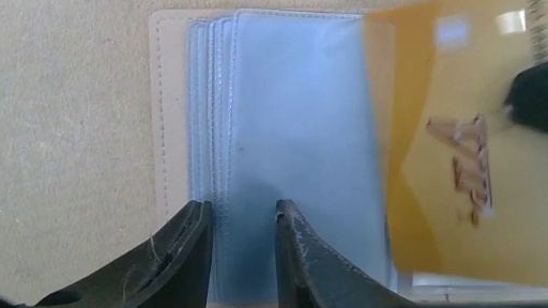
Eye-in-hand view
Which way is the yellow card at (469, 151) from the gripper, left or right?
Answer: right
Distance between end-effector fingertips and the card holder at (171, 119) in cm? A rough figure will do.
Answer: 4 centimeters
